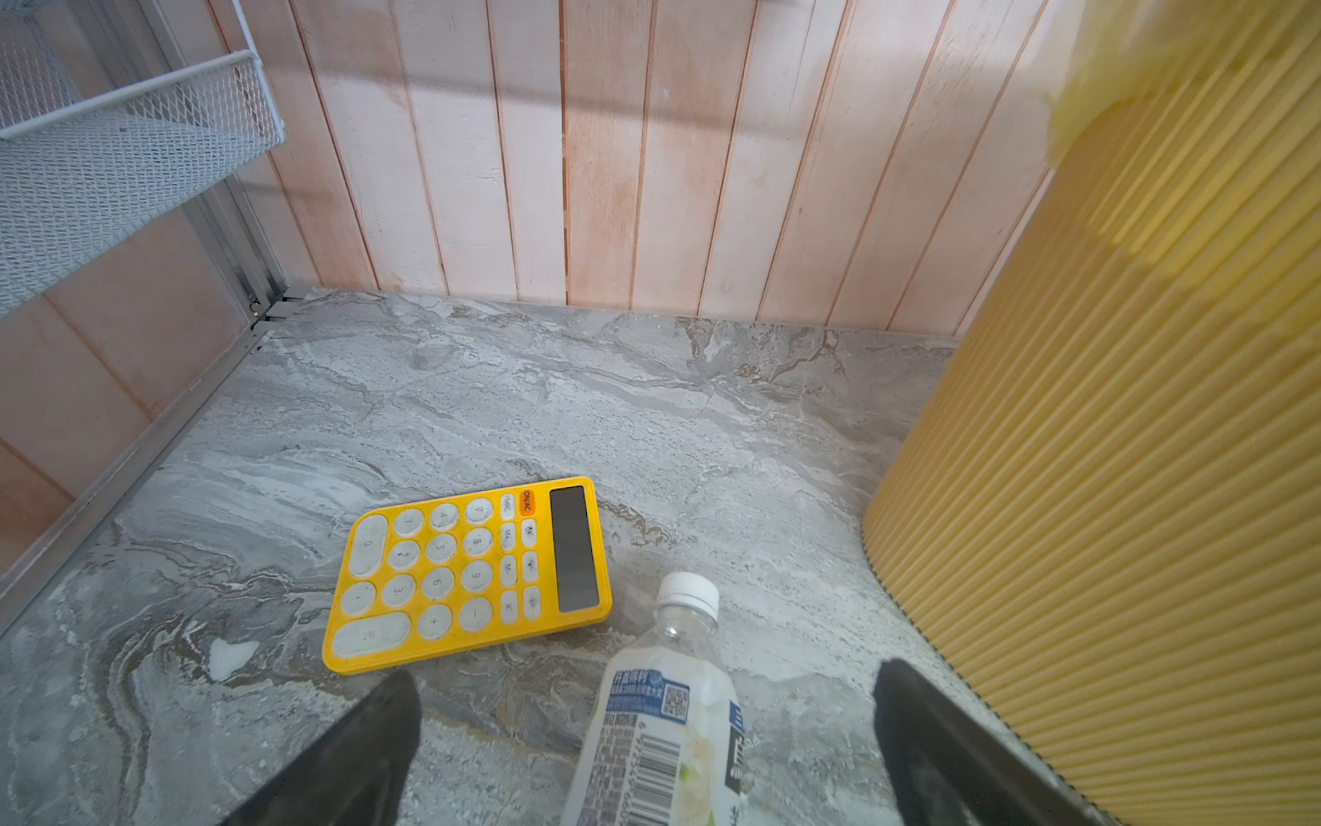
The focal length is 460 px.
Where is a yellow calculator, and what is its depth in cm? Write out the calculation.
Location: (465, 572)
Endpoints: (443, 498), (473, 648)
Span in the image = sqrt((473 - 443)^2 + (648 - 498)^2) = 153 px
Real span: about 8.3 cm
Distance = focal length * real span / span in the image = 460 * 8.3 / 153 = 25.0 cm
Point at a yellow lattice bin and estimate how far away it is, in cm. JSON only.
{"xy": [1094, 528], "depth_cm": 16.7}
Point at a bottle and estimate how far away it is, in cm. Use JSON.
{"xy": [658, 772], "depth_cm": 15.7}
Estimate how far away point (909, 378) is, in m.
0.41
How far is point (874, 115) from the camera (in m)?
0.37
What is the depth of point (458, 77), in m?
0.35
